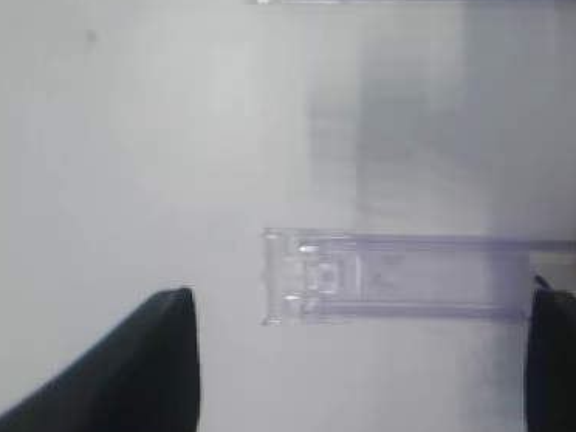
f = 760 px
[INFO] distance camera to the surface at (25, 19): 30 cm
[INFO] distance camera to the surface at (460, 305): 31 cm
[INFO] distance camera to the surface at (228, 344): 33 cm
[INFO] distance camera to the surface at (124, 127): 31 cm
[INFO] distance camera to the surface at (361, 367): 32 cm
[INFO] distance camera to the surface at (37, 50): 30 cm
